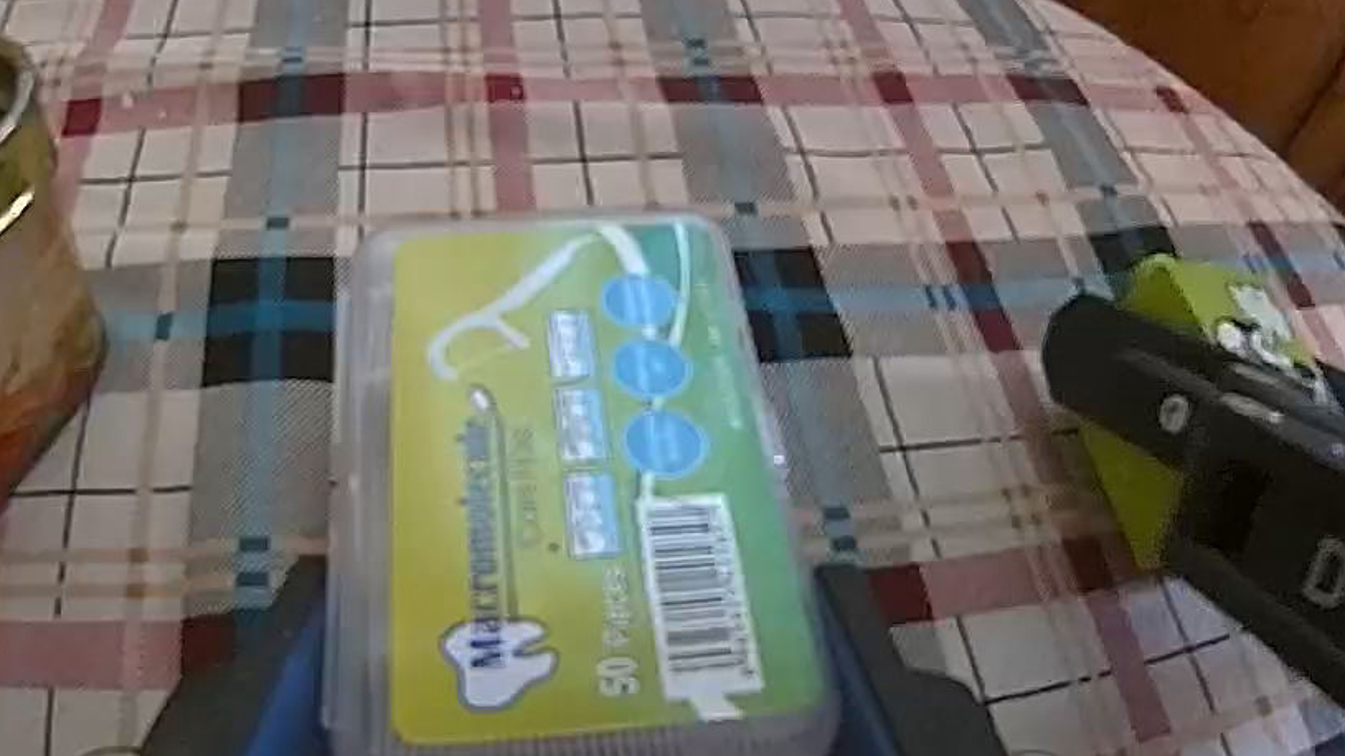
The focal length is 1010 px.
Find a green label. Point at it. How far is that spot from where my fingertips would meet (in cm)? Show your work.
Where the fingertips would meet: at (572, 594), depth ≈ 13.1 cm
Green label: at (598, 560), depth ≈ 10.2 cm
Ahead = object depth − fingertip depth = 10.2 − 13.1 = -2.9 cm
Right of the fingertips ≈ 0.3 cm
Down from the fingertips ≈ -1.1 cm
Distance = √(ahead² + right² + down²) = √((-2.9)² + 0.3² + (-1.1)²) = 3.1 cm
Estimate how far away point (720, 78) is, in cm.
19.9
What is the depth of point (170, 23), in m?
0.19
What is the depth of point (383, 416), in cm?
11.2
